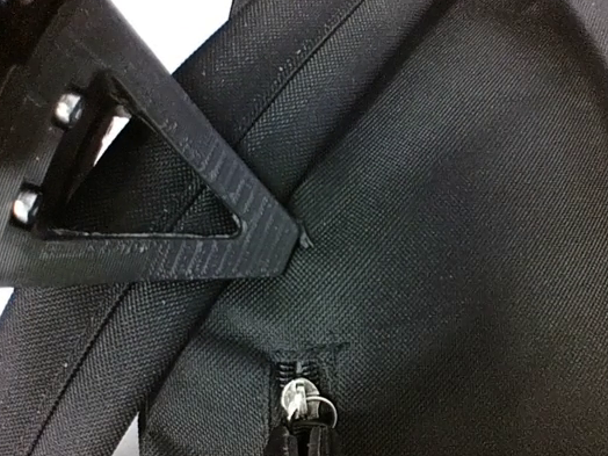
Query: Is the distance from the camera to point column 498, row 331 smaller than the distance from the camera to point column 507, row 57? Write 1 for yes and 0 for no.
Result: 1
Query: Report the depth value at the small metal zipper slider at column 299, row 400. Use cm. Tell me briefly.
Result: Around 9.7 centimeters.
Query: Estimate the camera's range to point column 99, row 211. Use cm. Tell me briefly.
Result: 8.5 centimeters from the camera.
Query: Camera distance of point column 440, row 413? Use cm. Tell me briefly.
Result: I'd say 9.8 centimeters.
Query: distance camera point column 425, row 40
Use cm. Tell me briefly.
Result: Close to 13.0 centimeters.
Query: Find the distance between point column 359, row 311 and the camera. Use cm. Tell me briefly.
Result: The camera is 10.9 centimeters from point column 359, row 311.
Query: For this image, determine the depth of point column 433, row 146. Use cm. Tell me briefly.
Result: The depth is 11.9 centimeters.
